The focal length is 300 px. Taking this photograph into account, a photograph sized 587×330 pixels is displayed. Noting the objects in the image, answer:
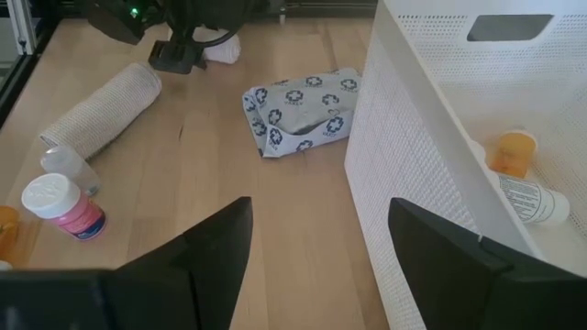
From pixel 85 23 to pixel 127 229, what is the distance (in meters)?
0.431

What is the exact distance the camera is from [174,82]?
0.457 m

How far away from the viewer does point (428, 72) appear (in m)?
0.170

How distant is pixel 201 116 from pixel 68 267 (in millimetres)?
233

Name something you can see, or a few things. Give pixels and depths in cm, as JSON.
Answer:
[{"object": "orange bottle", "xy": [512, 151], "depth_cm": 38.0}, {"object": "white bottle", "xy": [534, 203], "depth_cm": 32.4}]

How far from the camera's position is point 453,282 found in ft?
0.227

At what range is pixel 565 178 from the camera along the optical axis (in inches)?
14.36

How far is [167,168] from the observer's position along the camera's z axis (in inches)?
14.50

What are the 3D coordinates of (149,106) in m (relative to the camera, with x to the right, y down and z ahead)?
(-0.205, -0.082, 0.425)

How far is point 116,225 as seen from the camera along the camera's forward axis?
32.2cm

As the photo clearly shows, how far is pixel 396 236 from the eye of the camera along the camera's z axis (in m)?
0.097

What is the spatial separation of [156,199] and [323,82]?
0.266 metres

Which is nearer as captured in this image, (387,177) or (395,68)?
(395,68)

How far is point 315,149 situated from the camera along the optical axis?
0.401m

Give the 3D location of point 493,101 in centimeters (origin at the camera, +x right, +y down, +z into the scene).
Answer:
(24.3, -7.5, 35.2)

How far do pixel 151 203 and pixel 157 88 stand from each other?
0.176 metres

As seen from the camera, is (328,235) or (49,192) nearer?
(49,192)
